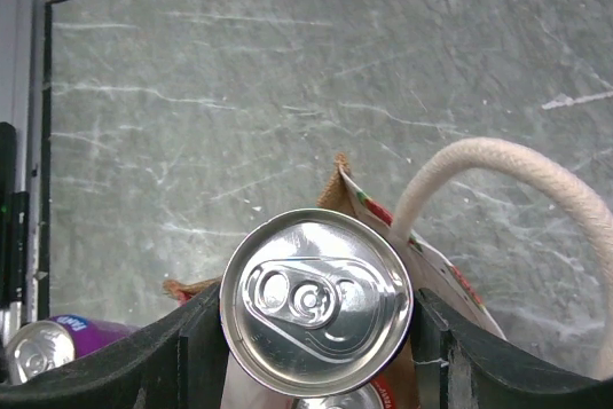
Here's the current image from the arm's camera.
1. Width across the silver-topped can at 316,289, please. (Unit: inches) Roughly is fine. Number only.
2
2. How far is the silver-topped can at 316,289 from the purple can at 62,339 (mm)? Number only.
237
